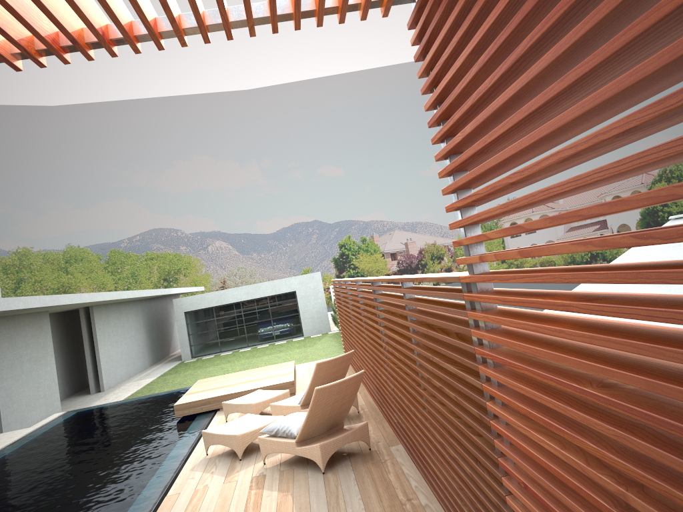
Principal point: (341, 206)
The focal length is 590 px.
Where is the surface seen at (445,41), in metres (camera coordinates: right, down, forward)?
(0.44, -0.70, 2.49)

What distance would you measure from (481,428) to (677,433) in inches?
69.0

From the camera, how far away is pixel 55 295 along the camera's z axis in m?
13.9

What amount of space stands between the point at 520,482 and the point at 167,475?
5290mm

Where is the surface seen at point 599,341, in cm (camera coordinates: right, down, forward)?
(70, 36, 159)

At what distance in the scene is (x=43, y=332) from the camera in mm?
16378

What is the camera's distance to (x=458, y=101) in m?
2.49

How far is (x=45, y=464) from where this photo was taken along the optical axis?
327 inches

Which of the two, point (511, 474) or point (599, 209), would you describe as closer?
point (599, 209)

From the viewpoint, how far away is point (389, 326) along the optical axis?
5499mm

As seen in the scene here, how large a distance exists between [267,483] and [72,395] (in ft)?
59.4

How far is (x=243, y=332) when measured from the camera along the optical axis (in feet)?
88.2

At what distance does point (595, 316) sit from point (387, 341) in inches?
301

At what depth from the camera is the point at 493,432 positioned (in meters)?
2.85

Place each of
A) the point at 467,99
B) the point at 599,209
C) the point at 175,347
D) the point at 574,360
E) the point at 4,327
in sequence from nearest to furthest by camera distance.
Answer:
1. the point at 599,209
2. the point at 574,360
3. the point at 467,99
4. the point at 4,327
5. the point at 175,347

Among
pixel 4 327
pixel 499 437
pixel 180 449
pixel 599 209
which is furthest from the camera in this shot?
pixel 4 327

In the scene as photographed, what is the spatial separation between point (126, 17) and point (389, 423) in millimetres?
5676

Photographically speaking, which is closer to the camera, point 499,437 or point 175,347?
point 499,437

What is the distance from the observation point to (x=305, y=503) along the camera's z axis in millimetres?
5017

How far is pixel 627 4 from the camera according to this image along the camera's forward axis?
1.26 metres

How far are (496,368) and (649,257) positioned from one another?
12196mm

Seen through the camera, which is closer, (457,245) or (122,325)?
(457,245)

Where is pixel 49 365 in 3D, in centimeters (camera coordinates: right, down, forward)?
(-813, 444, 1643)
